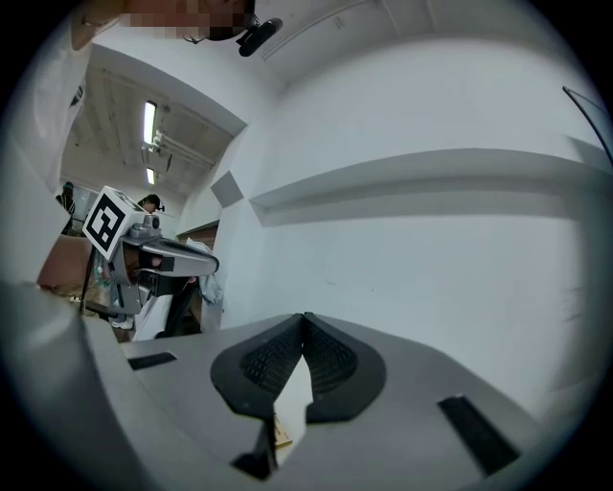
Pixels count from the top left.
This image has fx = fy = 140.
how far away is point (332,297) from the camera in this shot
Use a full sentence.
The range from the camera to point (332,297) is 59.0 centimetres.

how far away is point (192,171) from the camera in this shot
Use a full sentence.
The range from the camera to point (192,171) is 305.8 centimetres.

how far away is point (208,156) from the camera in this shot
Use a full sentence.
The range from the camera to point (208,156) is 245.7 centimetres.

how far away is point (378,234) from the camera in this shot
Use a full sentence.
The range from the camera to point (378,234) is 53.3 centimetres.

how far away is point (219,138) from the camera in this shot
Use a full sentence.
The range from the camera to point (219,138) is 214.1 centimetres.

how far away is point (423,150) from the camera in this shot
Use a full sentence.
The range from the camera to point (423,150) is 33.2 centimetres.

